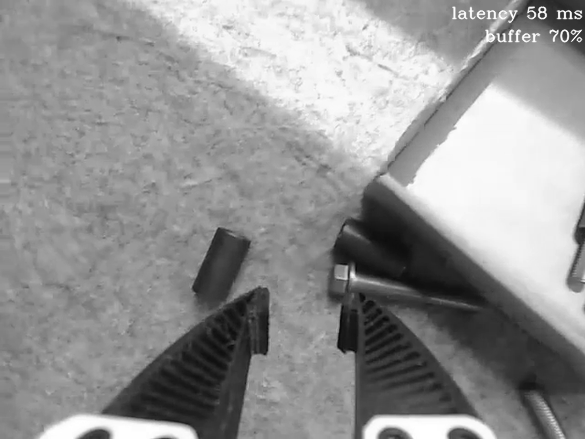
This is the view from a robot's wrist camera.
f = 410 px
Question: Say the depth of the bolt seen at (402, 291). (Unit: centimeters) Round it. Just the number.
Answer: 20

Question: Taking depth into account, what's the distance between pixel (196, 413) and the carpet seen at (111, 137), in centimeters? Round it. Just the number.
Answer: 18

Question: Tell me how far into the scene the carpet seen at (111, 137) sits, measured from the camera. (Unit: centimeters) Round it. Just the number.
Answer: 22

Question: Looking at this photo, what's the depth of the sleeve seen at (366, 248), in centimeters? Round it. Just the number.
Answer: 20

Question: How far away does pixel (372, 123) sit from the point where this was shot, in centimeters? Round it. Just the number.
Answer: 22

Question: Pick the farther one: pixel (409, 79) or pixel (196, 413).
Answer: pixel (409, 79)

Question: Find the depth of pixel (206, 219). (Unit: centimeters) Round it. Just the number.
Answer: 22

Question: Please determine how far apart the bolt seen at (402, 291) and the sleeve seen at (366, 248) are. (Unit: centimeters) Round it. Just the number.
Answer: 3

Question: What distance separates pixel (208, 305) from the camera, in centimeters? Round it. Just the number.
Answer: 21

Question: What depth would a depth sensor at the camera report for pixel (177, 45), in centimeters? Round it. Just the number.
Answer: 22

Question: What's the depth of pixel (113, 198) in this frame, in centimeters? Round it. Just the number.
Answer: 22

